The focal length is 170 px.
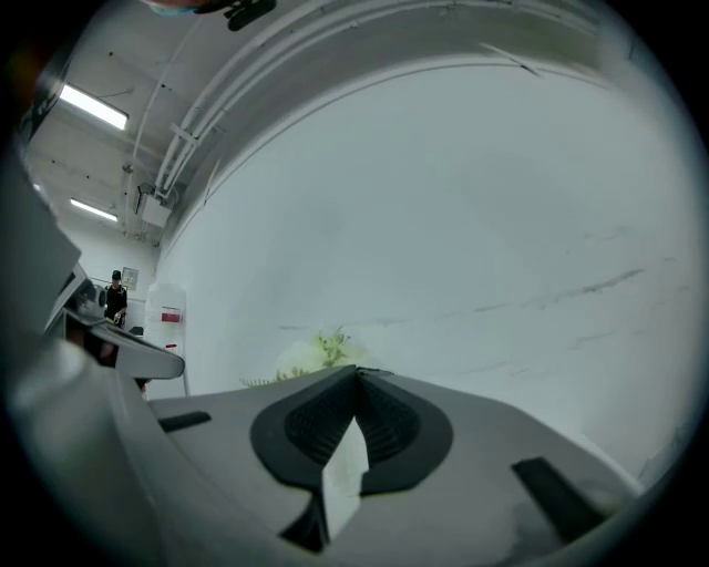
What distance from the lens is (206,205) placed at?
3.997 feet

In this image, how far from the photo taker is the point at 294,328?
45.5 cm

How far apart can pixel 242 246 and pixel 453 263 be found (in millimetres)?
823

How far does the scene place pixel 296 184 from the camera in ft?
1.990

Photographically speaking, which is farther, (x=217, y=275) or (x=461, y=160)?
(x=217, y=275)

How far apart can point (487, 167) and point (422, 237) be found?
0.929 feet

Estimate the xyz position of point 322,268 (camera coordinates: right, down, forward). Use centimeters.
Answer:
(-9.0, -3.6, 45.8)

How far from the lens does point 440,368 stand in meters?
0.292

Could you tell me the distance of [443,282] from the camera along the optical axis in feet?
1.073

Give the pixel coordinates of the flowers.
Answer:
(316, 352)

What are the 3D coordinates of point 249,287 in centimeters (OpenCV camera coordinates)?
(-41.0, 2.3, 58.7)

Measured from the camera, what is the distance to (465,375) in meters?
0.268

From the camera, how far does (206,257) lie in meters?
0.884

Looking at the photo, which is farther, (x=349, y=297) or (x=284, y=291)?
(x=284, y=291)

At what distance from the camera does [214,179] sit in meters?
1.348

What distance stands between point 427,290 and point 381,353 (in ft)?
0.550

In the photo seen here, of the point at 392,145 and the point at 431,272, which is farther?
the point at 392,145

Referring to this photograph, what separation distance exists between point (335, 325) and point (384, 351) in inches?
5.41
